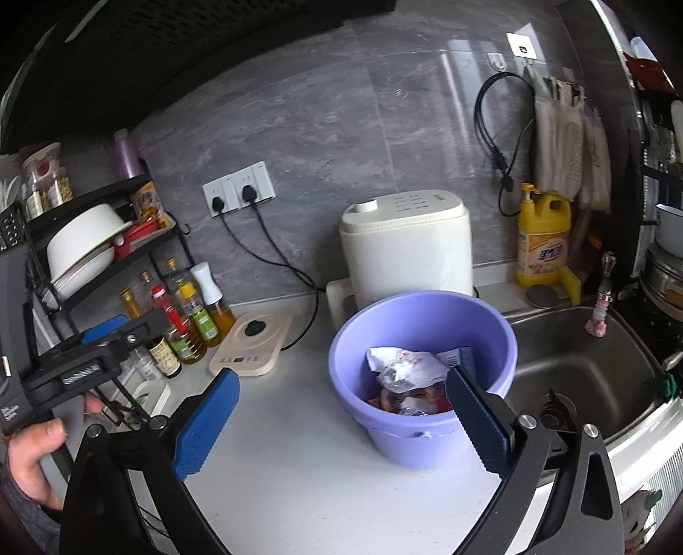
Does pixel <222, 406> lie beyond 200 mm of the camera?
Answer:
no
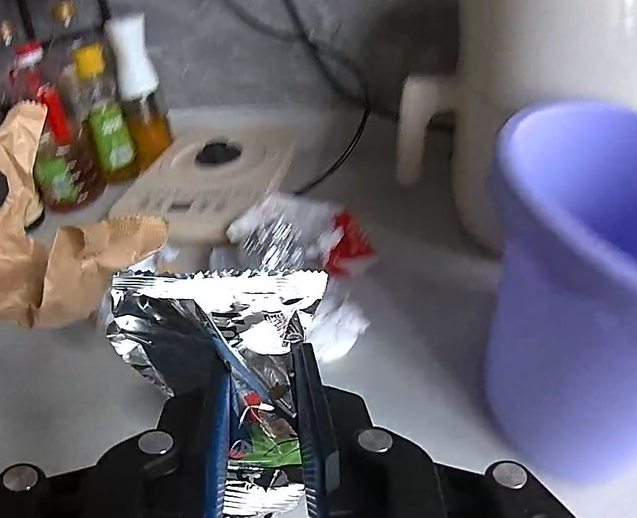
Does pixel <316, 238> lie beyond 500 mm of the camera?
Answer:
no
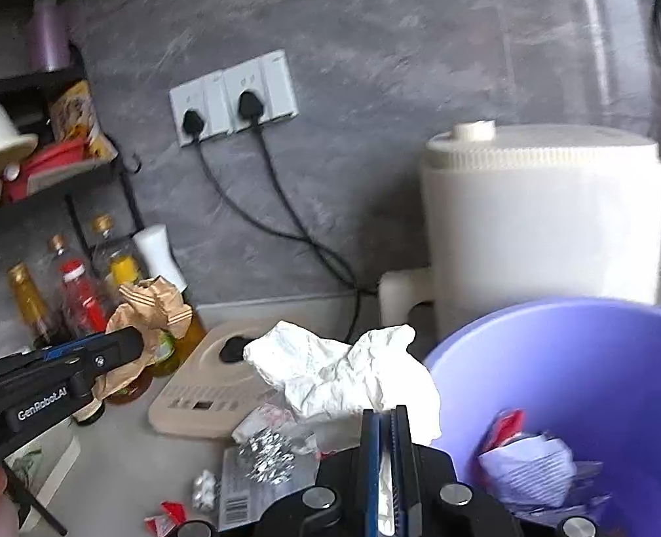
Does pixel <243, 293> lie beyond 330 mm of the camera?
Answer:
yes
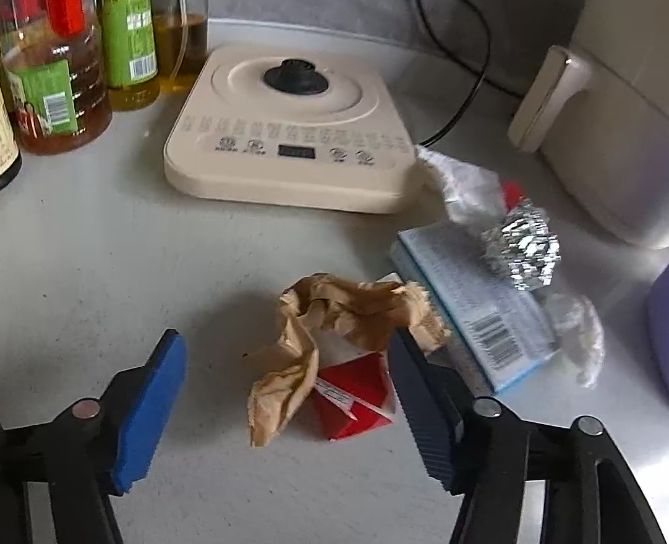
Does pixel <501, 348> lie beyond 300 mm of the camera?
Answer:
no
